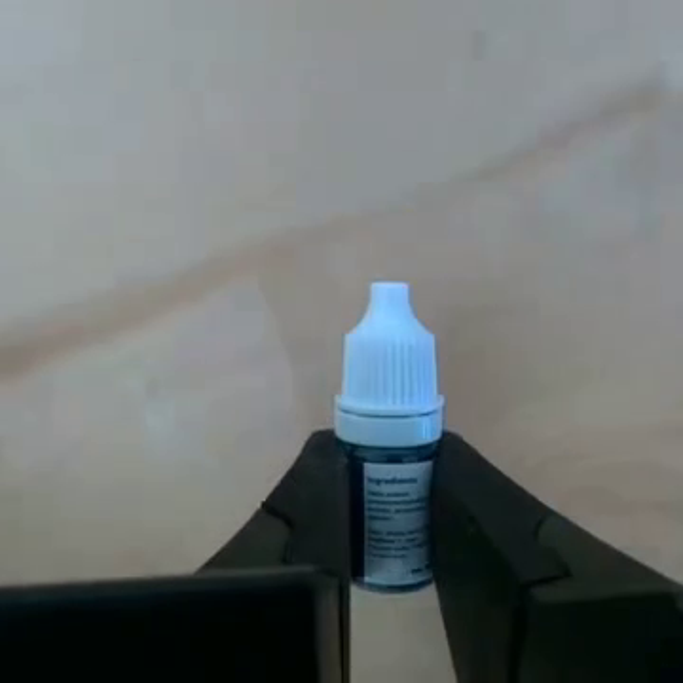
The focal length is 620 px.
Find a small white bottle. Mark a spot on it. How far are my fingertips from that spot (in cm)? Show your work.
Where the fingertips would meet: at (388, 455), depth ≈ 11.0 cm
Small white bottle: at (387, 401), depth ≈ 9.3 cm
Forward = object depth − fingertip depth = 9.3 − 11.0 = -1.7 cm
Right of the fingertips ≈ -0.2 cm
Down from the fingertips ≈ -1.1 cm
Total distance = √(forward² + right² + down²) = √((-1.7)² + (-0.2)² + (-1.1)²) = 2.0 cm
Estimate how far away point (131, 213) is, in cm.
14.5
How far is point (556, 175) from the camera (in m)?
0.126
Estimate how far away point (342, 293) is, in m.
0.135
